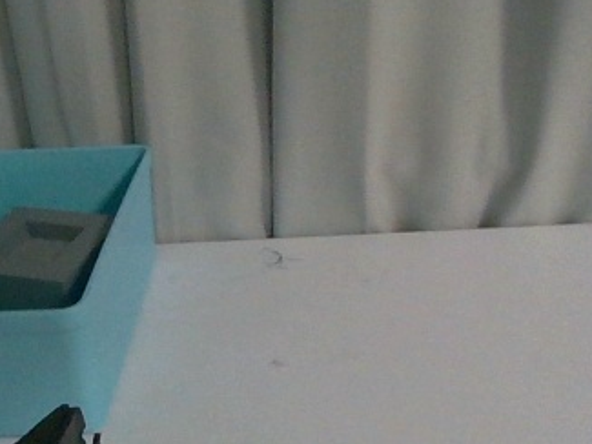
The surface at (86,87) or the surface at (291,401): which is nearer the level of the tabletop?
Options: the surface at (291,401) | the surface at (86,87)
the surface at (291,401)
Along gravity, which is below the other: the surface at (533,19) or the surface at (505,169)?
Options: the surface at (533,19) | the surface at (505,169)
the surface at (505,169)
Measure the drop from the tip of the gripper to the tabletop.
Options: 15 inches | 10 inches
10 inches
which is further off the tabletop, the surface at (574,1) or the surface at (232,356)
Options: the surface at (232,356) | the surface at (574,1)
the surface at (574,1)
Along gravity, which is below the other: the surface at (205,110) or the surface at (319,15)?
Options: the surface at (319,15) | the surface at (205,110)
the surface at (205,110)
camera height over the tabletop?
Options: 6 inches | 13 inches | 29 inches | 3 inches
13 inches
